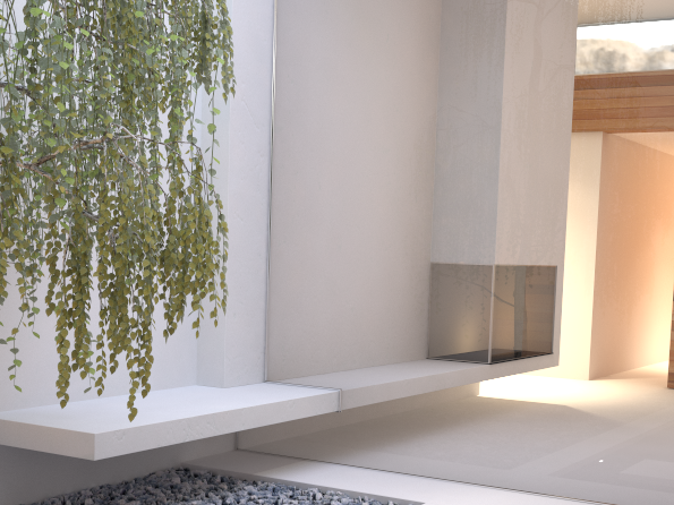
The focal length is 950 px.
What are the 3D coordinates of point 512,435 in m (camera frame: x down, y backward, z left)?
(0.84, -4.31, -0.81)

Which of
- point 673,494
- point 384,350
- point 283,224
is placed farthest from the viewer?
point 283,224

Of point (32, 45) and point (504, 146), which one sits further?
point (504, 146)

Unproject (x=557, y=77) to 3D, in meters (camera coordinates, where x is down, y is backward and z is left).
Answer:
(-0.78, -4.23, -0.96)

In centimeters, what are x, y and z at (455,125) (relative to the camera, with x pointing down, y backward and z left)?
(-60, -455, -54)

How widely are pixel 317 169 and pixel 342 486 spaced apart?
5.31 feet

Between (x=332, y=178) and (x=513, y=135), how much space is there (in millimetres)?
1038

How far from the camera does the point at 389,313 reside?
187 inches

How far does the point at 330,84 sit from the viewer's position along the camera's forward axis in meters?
5.00

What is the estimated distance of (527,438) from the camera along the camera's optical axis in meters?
4.26

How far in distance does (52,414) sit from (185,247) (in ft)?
5.48

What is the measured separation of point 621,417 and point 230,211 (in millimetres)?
2228

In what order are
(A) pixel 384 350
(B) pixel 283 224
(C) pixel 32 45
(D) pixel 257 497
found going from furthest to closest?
(B) pixel 283 224, (A) pixel 384 350, (D) pixel 257 497, (C) pixel 32 45

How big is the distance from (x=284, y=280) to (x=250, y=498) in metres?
1.25

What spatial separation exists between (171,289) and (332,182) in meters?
1.98

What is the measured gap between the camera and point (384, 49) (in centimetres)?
481

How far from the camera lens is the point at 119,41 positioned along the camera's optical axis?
126 inches

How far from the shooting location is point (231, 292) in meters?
5.04

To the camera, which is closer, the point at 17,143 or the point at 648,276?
the point at 17,143

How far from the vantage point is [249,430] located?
17.4ft

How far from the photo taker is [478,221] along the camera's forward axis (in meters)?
4.46

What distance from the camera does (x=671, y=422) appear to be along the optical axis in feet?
12.6

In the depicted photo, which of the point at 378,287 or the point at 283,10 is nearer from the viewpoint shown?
the point at 378,287
